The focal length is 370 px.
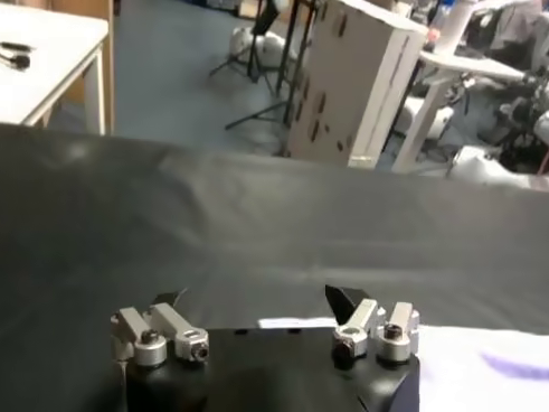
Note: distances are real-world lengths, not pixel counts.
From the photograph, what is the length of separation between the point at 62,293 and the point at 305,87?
164.4 centimetres

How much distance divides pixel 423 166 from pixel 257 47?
6.059ft

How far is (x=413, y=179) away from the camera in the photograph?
49.8 centimetres

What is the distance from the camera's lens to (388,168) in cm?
231.9

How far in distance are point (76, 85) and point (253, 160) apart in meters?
1.802

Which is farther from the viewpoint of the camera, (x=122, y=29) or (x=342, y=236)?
(x=122, y=29)

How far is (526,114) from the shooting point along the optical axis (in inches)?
75.53

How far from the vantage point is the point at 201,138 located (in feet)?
7.108

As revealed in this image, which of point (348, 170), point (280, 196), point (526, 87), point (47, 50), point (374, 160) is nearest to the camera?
point (280, 196)

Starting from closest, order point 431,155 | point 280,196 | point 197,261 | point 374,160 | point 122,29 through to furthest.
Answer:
point 197,261 < point 280,196 < point 374,160 < point 431,155 < point 122,29

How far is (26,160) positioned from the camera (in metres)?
0.351

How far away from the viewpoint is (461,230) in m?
0.427

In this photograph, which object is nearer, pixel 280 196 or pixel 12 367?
pixel 12 367

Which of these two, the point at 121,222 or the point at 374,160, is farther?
the point at 374,160

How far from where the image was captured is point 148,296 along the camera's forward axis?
0.859 feet

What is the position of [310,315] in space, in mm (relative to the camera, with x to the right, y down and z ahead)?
(27, 83, 283)

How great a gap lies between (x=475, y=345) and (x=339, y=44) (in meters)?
1.324

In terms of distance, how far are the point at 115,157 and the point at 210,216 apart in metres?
0.136

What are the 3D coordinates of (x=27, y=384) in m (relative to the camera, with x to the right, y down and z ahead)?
(-0.140, 0.101, 0.196)

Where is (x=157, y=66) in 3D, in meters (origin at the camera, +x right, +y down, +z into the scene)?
(-0.983, -1.161, 2.994)

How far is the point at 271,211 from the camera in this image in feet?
1.235

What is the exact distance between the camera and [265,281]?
299 millimetres

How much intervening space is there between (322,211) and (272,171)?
0.081m
